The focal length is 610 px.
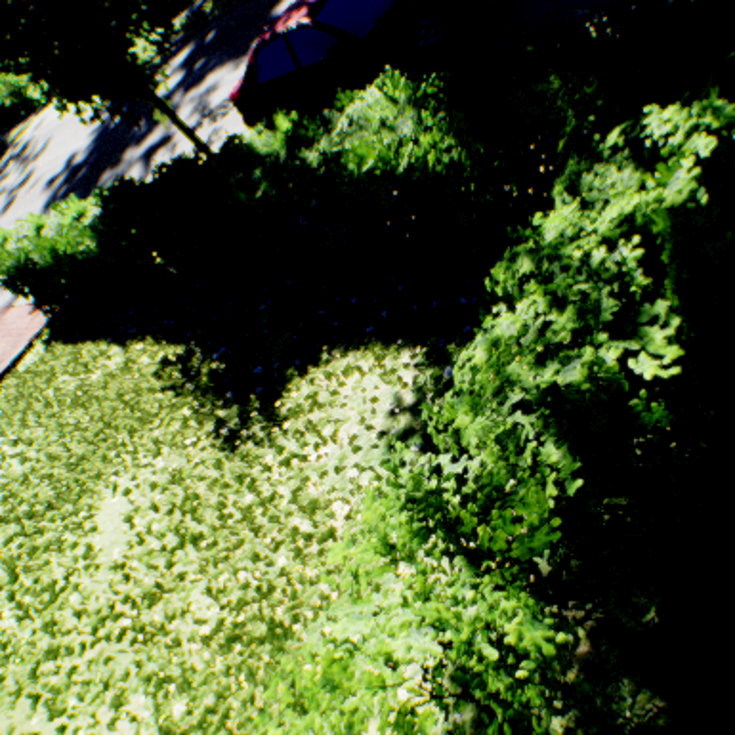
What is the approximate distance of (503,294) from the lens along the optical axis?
3.56 m

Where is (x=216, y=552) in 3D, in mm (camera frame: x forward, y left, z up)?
(5886, 1394, -1795)

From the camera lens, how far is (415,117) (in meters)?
5.94

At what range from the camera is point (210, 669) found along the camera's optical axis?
499 centimetres

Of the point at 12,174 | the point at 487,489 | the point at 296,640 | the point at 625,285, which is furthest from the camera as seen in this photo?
the point at 12,174

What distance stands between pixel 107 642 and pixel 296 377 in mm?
3328

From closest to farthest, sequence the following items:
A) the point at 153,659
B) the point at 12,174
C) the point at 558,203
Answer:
the point at 558,203
the point at 153,659
the point at 12,174

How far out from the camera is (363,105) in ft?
21.9

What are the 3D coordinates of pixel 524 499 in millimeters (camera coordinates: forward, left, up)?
(2475, -673, -565)

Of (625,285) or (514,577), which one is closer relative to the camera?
(514,577)

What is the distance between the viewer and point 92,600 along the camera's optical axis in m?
6.67

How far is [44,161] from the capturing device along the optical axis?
98.4 feet

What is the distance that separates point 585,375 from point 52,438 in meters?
9.85

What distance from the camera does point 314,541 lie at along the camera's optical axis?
5289mm

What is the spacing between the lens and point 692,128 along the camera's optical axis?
3414mm

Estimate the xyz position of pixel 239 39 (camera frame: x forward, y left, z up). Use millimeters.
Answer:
(20476, 3523, 9513)

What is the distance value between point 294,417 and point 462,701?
3.85 meters

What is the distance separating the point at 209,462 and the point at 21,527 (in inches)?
132

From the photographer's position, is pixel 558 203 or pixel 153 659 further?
pixel 153 659

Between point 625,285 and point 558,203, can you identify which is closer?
point 625,285

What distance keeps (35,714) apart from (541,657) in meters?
5.13

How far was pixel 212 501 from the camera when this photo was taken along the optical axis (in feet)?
21.7

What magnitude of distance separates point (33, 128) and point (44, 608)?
37.9m
